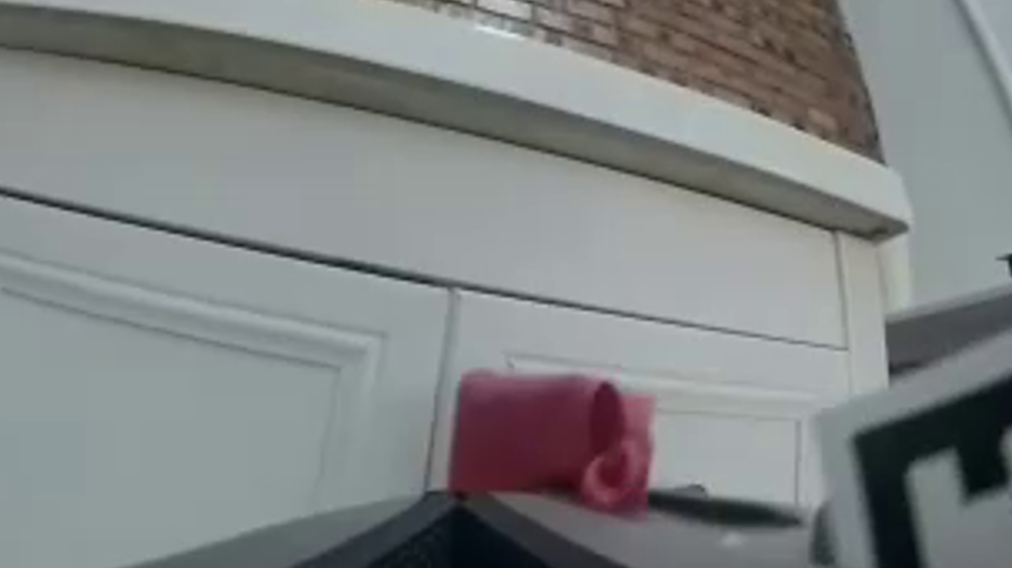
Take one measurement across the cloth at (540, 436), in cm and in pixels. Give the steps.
Actual size ≈ 7.3 cm
Edge pixels: (456, 425), (648, 451)
Size in the image = √((648 − 456)² + (451 − 425)²) = 194 px
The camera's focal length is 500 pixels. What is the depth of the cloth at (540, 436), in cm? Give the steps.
Depth = focal length × actual size / size in the image = 500 × 7.3 / 194 = 18.8 cm
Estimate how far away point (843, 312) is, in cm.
32.5
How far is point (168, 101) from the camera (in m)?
0.26
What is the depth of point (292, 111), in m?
0.27
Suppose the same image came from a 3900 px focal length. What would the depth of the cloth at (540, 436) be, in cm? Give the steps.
Depth = focal length × actual size / size in the image = 3900 × 7.3 / 194 = 146.8 cm
